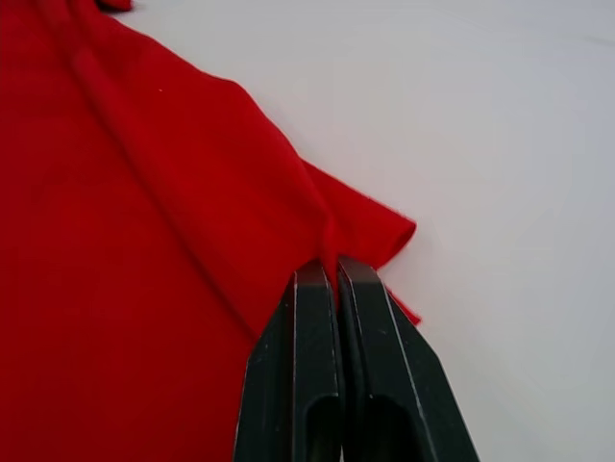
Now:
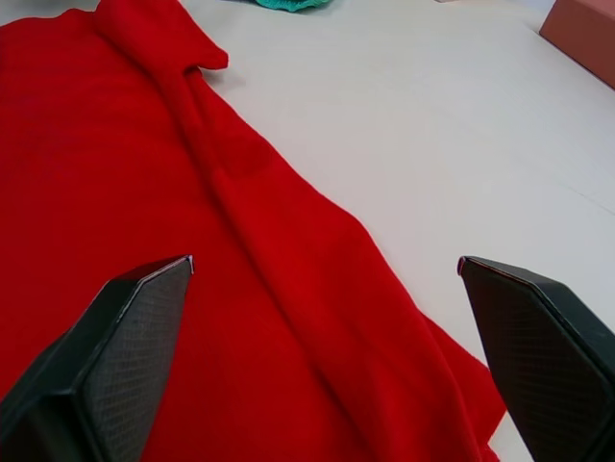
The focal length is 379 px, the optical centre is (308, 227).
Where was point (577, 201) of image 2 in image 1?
[528, 58]
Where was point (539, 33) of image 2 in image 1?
out of view
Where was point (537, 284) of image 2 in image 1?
on the gripper
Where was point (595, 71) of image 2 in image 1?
out of view
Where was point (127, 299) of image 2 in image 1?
on the gripper
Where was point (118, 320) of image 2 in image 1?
on the gripper
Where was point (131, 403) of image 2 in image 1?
on the gripper
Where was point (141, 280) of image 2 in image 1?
on the gripper
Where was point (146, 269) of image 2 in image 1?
on the gripper
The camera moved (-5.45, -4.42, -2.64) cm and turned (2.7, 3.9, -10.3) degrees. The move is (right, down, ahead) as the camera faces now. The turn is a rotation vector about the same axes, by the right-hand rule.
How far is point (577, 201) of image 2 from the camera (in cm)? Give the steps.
In image 1: (528, 58)
Lens distortion: small
Corrected for the turn = (528, 58) rotated by (-2.7, -3.9, 10.3) degrees = (515, 122)
Shift in y = 122 - 201 = -79 px
Pixels from centre = 122 - 227 = -105 px
Depth = (focal length * move down - pixels from centre * move ahead) / shift = (379 * (-4.42) - (-105) * (-2.64)) / (-79) = (-1675.18 - 277.2) / (-79) = -1952.38 / (-79) = 24.7 cm
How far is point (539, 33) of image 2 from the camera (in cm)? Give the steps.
In image 1: out of view, so can't triangulate
Estimated depth ~ 48.7 cm
